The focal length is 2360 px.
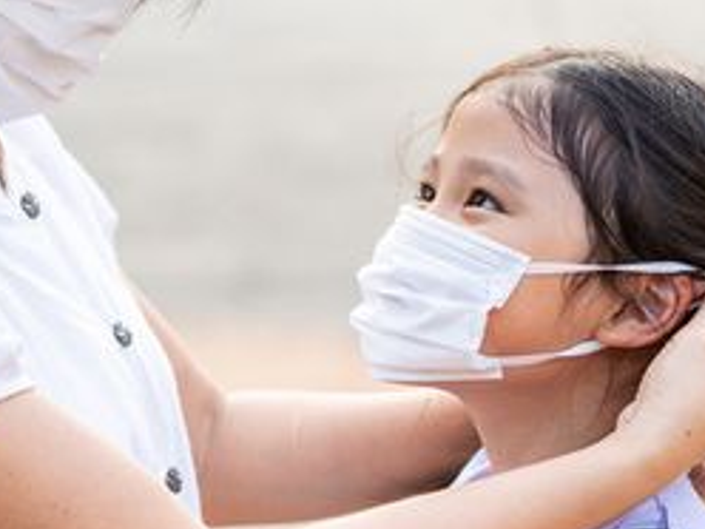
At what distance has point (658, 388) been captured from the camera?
5.66 feet

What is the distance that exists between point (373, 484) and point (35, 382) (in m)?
0.58

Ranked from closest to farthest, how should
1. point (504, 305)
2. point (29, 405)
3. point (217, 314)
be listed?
point (29, 405) < point (504, 305) < point (217, 314)

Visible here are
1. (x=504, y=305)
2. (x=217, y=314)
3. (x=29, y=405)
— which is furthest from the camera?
(x=217, y=314)

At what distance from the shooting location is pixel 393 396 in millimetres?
2219

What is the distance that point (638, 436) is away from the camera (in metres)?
1.69

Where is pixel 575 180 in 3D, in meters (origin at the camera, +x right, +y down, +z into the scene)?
(0.18, -0.07, 1.91)

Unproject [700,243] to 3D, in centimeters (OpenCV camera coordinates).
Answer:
(28, -2, 192)

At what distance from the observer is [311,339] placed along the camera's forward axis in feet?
20.3

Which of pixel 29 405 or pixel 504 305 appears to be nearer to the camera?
pixel 29 405

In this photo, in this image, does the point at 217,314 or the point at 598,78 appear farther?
the point at 217,314

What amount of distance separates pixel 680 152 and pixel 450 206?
0.64 ft

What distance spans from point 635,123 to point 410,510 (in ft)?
1.41

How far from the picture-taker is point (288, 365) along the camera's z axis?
19.6 ft

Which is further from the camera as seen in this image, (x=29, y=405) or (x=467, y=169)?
(x=467, y=169)

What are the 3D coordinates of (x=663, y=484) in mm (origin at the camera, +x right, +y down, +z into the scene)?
(224, 158, 1698)

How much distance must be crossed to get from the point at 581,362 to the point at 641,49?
318 mm

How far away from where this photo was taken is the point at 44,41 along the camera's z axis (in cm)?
180

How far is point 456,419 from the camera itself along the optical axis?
7.18 feet

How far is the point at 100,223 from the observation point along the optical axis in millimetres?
2040

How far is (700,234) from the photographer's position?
6.30 ft

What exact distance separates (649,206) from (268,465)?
487mm

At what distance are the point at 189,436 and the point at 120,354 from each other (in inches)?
11.9
